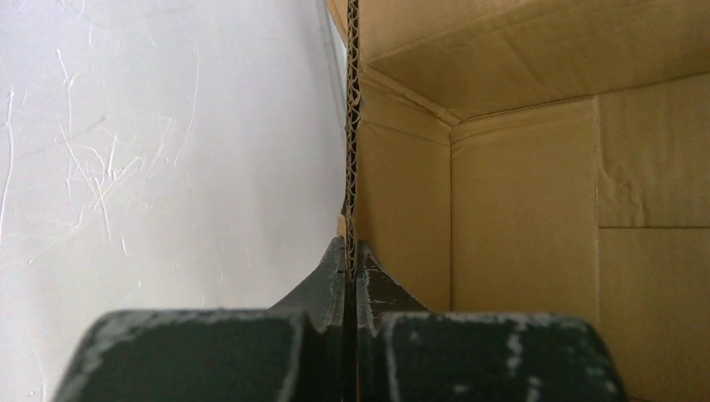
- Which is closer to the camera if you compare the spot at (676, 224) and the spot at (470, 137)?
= spot at (676, 224)
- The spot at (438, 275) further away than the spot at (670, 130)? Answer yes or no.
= Yes.
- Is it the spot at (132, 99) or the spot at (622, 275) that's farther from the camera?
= spot at (132, 99)
